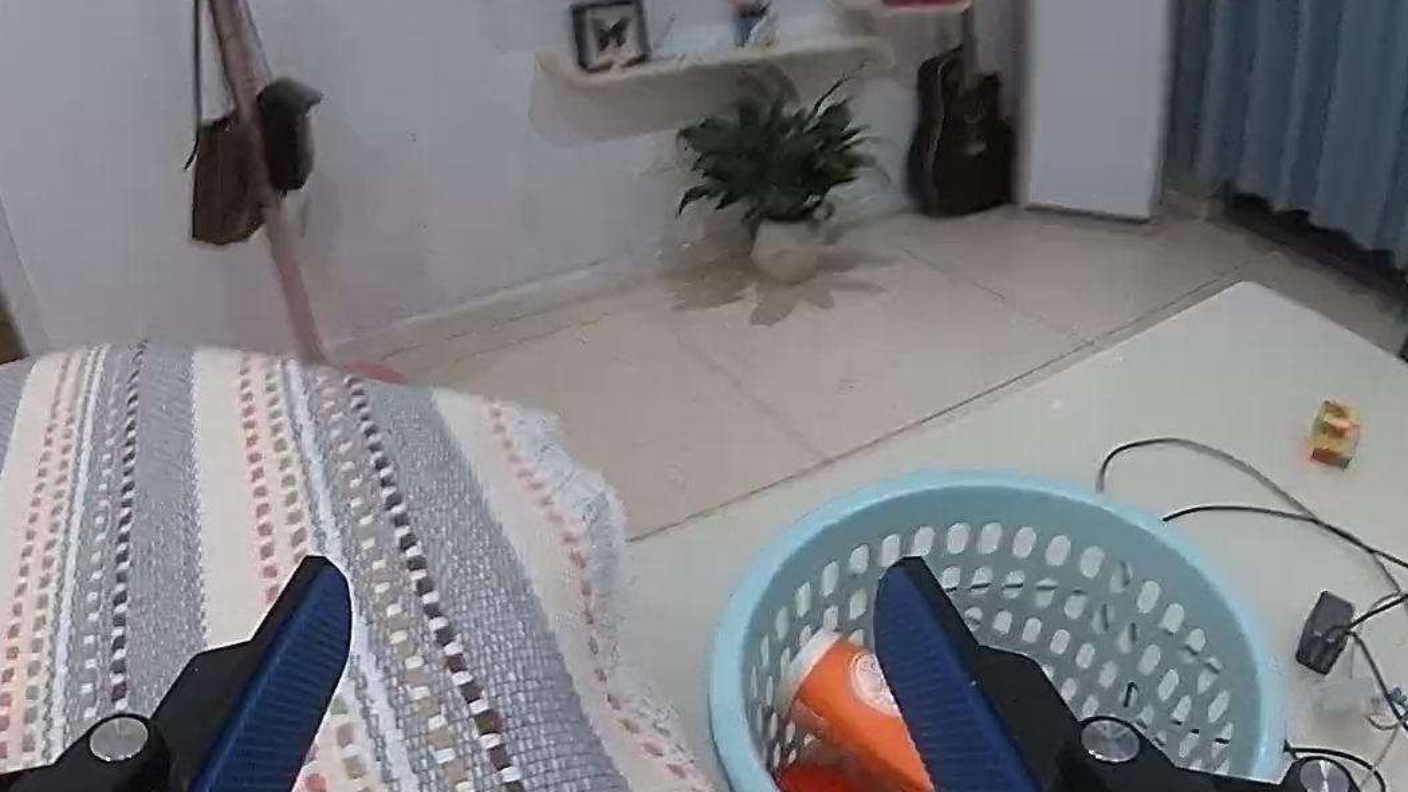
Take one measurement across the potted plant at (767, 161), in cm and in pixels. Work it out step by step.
Actual size: about 38.4 cm
Edges: (697, 122), (833, 197)
Size in pixels = sqrt((833 - 697)^2 + (197 - 122)^2) = 155 px
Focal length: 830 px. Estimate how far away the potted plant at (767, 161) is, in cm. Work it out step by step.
Depth = focal length * actual size / size in pixels = 830 * 38.4 / 155 = 205.6 cm
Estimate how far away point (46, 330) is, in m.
1.622
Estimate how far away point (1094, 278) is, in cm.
198.6
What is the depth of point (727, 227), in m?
2.231
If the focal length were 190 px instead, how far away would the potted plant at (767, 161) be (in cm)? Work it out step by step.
Depth = focal length * actual size / size in pixels = 190 * 38.4 / 155 = 47.1 cm
